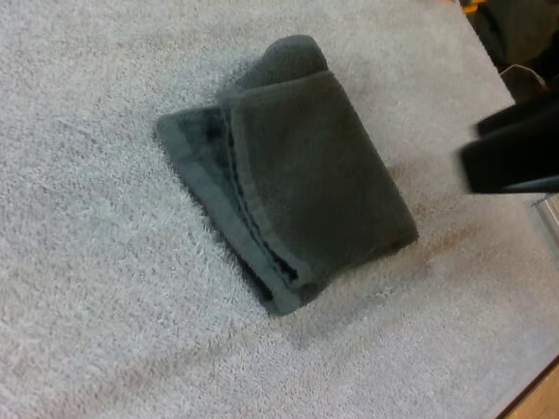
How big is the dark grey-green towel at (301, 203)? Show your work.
Real span ≈ 14.0 cm
Opposite edges: (233, 86), (341, 271)
Span in pixels = √((341 − 233)² + (271 − 86)²) = 214 px
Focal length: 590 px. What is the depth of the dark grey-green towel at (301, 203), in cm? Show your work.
Distance = focal length × real span ÷ span in pixels = 590 × 14.0 ÷ 214 = 38.6 cm
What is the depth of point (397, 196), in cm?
44.1
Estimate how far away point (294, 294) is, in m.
0.35
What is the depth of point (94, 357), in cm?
27.7
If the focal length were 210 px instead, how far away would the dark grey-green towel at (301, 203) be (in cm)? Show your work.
Distance = focal length × real span ÷ span in pixels = 210 × 14.0 ÷ 214 = 13.7 cm
